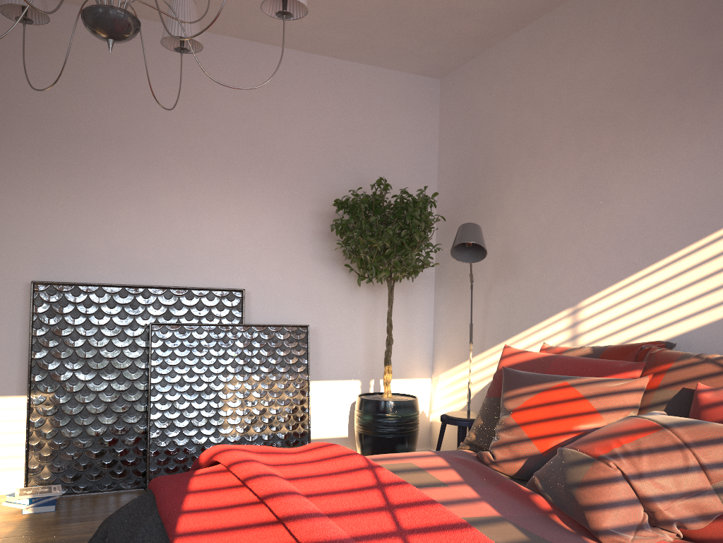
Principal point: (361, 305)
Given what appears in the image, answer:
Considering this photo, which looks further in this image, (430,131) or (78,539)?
(430,131)

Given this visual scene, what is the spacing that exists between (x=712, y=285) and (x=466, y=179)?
2.08 m

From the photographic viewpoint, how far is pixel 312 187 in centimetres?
440

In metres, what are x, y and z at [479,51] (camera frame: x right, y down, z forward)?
(0.81, -1.74, 4.27)

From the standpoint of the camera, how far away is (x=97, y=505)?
348 cm

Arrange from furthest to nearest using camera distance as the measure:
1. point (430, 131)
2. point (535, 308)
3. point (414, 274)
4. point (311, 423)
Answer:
point (430, 131) > point (311, 423) > point (414, 274) > point (535, 308)

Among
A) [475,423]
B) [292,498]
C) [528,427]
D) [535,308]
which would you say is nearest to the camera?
[292,498]

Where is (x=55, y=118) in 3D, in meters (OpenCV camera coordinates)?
(-1.83, -1.12, 3.73)

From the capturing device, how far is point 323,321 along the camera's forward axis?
4440mm

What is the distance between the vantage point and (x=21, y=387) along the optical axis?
12.0ft

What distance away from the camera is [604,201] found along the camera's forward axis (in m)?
3.26

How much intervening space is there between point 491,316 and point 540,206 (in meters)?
0.81

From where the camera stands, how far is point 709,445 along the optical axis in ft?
5.80

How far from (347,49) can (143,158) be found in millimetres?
1569

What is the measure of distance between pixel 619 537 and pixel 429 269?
3.26m

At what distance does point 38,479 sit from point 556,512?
2.97 metres

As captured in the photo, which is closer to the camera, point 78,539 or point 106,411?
point 78,539

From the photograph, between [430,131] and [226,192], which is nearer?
[226,192]

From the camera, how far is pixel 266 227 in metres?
4.26

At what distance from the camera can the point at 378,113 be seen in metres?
4.60

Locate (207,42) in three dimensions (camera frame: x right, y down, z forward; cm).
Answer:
(-101, -173, 409)

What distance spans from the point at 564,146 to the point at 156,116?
2506 millimetres

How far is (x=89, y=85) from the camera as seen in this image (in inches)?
150
